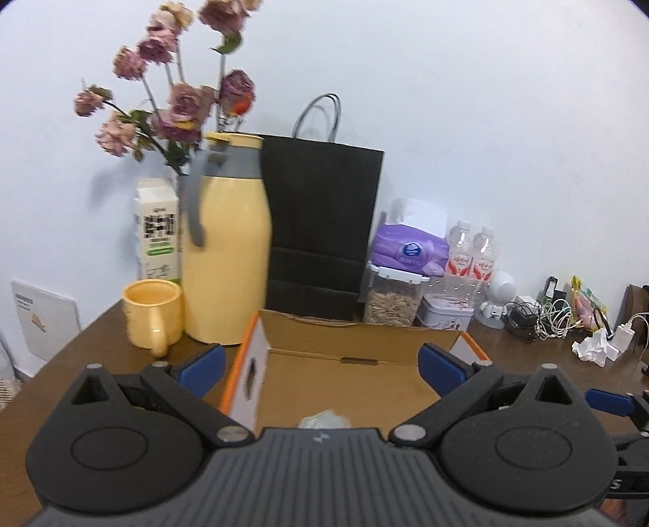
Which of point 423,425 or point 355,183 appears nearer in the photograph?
point 423,425

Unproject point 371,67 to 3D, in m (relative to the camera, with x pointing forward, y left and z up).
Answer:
(0.532, -0.103, 0.432)

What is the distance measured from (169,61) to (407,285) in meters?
0.559

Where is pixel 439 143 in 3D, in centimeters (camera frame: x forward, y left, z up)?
(58.2, -25.5, 27.7)

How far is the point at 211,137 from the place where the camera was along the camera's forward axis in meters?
0.341

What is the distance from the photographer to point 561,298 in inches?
25.00

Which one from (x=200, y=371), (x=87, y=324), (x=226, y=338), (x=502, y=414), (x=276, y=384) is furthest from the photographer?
(x=87, y=324)

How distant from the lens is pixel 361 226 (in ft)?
1.728

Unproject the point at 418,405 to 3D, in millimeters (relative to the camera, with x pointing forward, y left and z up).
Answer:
(376, -133, -185)

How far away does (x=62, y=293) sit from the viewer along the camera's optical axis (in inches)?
27.48

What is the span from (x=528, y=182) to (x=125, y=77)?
89.6cm

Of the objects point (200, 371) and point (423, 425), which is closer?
point (423, 425)

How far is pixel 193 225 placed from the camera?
35.4cm

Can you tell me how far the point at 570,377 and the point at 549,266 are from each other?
1.141 ft

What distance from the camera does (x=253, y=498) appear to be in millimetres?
40

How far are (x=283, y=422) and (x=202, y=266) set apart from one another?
0.764 feet

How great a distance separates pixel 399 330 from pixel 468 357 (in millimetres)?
119

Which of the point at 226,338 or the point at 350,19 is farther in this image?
the point at 350,19

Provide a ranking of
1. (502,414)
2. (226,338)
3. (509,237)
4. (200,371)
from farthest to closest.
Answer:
1. (509,237)
2. (226,338)
3. (200,371)
4. (502,414)

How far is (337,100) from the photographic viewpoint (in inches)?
21.66

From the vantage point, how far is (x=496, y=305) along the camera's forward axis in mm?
655

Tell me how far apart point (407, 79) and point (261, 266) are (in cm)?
49.7

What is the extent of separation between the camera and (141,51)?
0.288 meters
